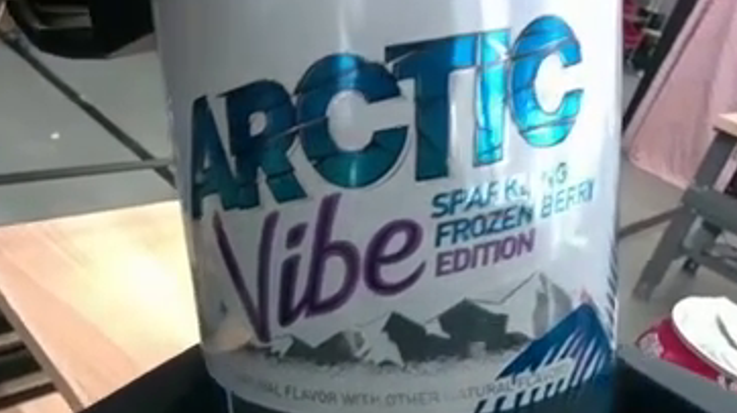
The segment joining the surface at x=17, y=208 and the surface at x=35, y=304 has a length of 2.15 m.
The picture puts the surface at x=233, y=393 at a depth of 0.08 m.
The surface at x=31, y=153 has a depth from the camera of 2.63 m.
In camera coordinates, the surface at x=17, y=208 has a depth of 2.24 m.
